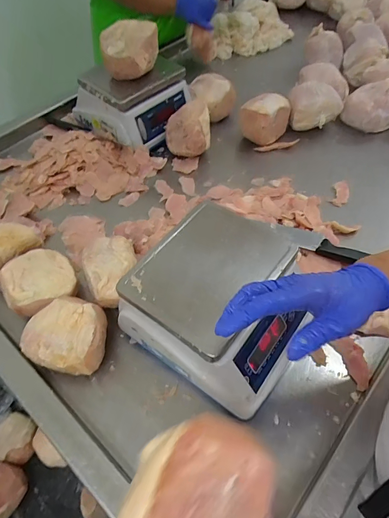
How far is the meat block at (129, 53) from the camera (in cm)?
80.4
